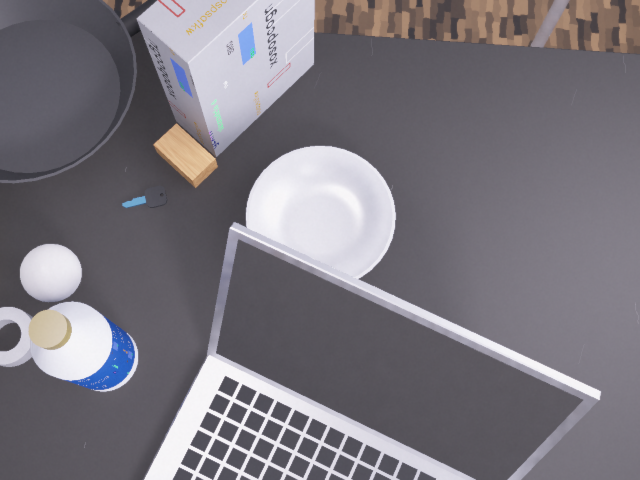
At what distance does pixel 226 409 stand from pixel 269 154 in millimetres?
274

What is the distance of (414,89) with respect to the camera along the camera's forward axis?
0.854 metres

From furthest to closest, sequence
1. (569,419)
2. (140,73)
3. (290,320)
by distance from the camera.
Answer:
(140,73)
(290,320)
(569,419)

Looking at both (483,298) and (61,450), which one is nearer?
(61,450)

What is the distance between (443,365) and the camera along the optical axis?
0.624m

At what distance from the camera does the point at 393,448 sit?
733 mm

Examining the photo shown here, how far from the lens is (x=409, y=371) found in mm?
647

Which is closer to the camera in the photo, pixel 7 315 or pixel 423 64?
pixel 7 315

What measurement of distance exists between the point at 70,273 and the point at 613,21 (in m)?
1.550

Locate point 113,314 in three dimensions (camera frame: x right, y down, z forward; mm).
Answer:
(-210, 76, 778)

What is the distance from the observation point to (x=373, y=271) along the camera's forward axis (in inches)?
31.28

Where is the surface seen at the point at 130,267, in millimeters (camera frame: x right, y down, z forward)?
(-196, 28, 792)

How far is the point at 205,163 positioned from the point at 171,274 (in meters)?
0.121

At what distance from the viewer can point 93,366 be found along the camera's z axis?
0.641m

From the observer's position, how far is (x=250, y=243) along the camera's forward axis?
0.617 metres

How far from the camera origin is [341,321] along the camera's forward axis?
0.637m

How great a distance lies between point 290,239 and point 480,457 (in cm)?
28.5
